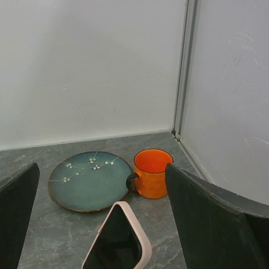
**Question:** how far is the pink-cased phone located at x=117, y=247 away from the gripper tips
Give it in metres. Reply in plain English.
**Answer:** Right now, the pink-cased phone located at x=117, y=247 is 0.149 m from the gripper tips.

